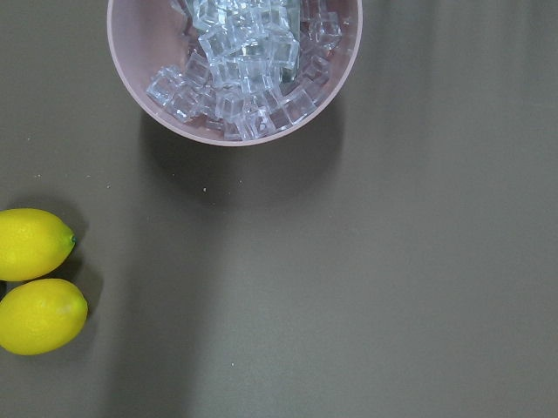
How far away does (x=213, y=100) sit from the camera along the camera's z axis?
1.126 ft

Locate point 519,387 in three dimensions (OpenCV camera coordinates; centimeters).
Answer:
(23.0, 17.3, 38.6)

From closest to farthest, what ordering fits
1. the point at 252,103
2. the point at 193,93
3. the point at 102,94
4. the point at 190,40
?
1. the point at 252,103
2. the point at 193,93
3. the point at 190,40
4. the point at 102,94

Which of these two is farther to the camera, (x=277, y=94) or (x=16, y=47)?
(x=16, y=47)

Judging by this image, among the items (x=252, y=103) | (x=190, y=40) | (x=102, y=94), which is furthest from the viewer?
(x=102, y=94)

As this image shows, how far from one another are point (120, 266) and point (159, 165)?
0.108m

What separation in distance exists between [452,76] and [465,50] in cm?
2.9

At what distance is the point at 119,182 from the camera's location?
404 millimetres

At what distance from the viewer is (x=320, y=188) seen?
397 millimetres

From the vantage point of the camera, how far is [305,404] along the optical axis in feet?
1.286

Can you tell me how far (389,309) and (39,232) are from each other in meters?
0.331

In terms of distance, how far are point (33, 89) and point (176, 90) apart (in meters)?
0.179

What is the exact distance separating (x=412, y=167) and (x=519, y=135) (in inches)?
4.24

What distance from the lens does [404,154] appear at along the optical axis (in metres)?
0.395

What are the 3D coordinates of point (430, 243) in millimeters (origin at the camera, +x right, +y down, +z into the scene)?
(146, 35, 392)

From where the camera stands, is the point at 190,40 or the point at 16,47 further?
the point at 16,47

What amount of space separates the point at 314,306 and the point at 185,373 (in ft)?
0.470

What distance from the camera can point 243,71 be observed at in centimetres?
32.0

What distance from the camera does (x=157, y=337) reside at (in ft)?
1.309

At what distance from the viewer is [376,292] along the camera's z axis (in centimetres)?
39.3

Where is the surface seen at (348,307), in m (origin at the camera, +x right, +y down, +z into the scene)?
(0.067, 0.098, 0.393)

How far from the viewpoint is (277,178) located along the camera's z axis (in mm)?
399

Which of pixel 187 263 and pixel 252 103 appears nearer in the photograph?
pixel 252 103
